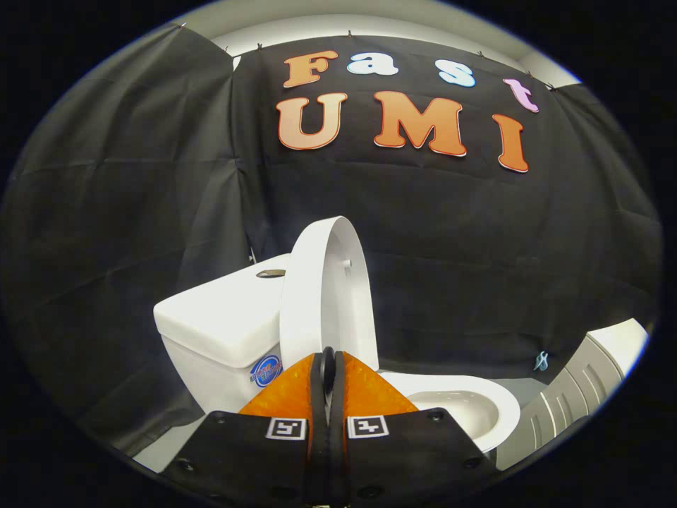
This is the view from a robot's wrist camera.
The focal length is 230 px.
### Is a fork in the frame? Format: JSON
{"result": false}

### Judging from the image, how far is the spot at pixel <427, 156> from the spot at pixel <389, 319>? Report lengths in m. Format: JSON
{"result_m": 0.845}

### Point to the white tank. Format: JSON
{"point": [217, 321]}

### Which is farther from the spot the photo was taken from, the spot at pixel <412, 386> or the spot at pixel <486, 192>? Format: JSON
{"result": "spot at pixel <486, 192>"}

